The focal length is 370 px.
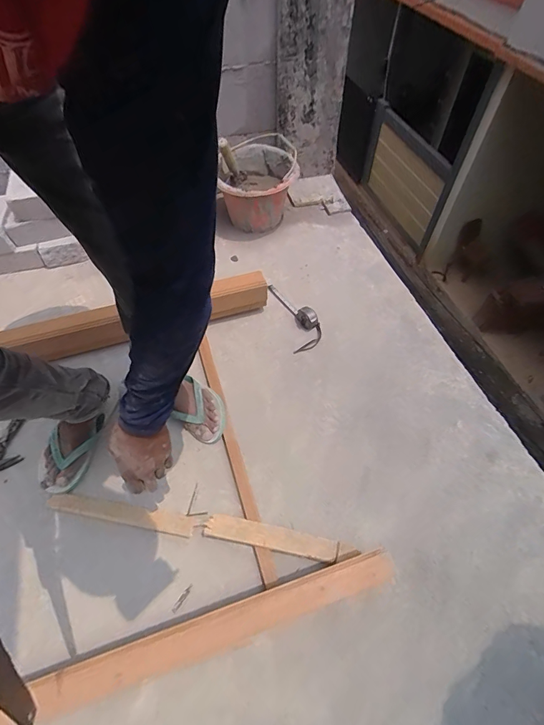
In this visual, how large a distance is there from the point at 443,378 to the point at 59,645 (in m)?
1.015

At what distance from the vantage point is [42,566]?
73.0 cm

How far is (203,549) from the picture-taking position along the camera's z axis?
74.5cm

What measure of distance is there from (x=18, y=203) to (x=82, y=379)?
0.671m

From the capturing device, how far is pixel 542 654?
0.648 meters

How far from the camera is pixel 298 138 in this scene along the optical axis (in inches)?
54.22

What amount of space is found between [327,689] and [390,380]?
689mm

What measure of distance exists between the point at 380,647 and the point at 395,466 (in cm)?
34.3

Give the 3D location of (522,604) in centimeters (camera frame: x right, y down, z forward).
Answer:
(47.0, 45.4, 69.0)

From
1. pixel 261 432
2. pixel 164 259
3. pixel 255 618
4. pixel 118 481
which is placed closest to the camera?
pixel 164 259

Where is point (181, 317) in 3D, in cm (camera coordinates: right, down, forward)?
(-8.6, -4.3, 35.0)

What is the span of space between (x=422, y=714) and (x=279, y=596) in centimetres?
30.5

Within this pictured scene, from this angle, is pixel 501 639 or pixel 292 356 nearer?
pixel 501 639

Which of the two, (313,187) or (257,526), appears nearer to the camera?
(257,526)

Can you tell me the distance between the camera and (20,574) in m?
0.716

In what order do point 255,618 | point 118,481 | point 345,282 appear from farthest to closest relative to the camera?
point 345,282 > point 118,481 > point 255,618

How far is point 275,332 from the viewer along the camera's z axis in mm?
1056

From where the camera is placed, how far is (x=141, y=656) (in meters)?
0.565

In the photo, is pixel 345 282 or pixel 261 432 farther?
pixel 345 282

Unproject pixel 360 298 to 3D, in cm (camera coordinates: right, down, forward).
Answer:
(28.5, -20.6, 118.6)

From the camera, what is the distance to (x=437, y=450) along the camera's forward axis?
2.818 feet

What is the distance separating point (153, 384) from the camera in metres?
0.436

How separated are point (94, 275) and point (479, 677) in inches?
54.47
